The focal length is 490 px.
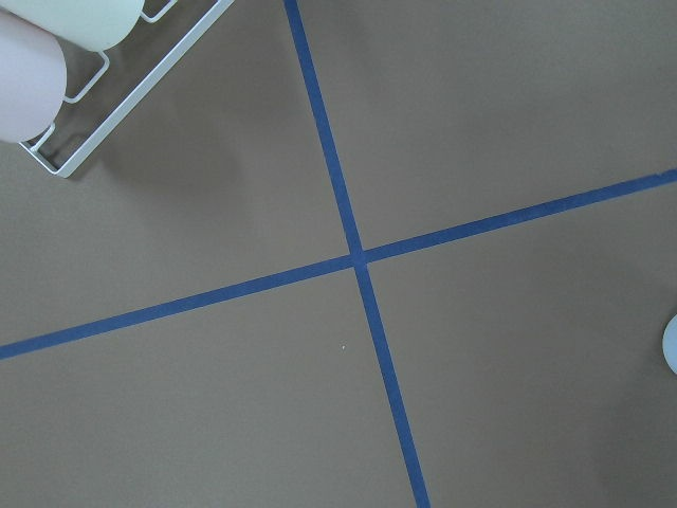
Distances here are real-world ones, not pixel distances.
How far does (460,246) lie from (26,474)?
1.250 ft

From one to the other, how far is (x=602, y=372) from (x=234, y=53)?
0.372m

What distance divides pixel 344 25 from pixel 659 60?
24.2 cm

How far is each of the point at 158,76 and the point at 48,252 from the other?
163mm

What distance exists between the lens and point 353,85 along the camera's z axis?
0.381 meters

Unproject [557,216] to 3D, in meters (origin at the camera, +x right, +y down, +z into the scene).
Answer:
(0.165, -0.031, 0.372)

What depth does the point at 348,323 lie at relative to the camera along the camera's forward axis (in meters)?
0.376

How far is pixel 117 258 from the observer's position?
0.385 m

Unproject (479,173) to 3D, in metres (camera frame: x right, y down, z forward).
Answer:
(0.107, -0.064, 0.375)

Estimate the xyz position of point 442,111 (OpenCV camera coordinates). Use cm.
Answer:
(7.9, -11.1, 37.8)

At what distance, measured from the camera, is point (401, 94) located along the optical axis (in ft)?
1.244

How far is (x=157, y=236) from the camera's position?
38.4 centimetres

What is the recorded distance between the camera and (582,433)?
14.41 inches

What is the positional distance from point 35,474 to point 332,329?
0.850ft

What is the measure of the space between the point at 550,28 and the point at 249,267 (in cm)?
29.6

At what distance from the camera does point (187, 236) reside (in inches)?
15.08

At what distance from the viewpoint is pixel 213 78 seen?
38.6 centimetres

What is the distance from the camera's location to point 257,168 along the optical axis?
0.382 m

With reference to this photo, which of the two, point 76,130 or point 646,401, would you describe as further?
point 76,130
